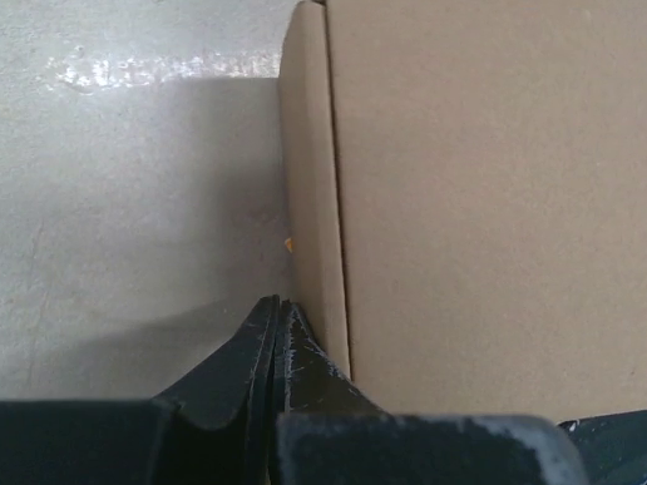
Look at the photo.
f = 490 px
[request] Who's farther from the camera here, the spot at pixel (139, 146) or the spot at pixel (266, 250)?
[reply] The more distant is the spot at pixel (266, 250).
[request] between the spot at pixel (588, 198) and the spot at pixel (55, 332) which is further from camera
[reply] The spot at pixel (55, 332) is the farther one.
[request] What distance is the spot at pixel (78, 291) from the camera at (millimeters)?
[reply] Somewhere near 139 mm.
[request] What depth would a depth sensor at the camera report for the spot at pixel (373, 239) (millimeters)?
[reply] About 107 mm.
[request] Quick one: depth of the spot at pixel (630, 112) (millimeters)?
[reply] About 117 mm.
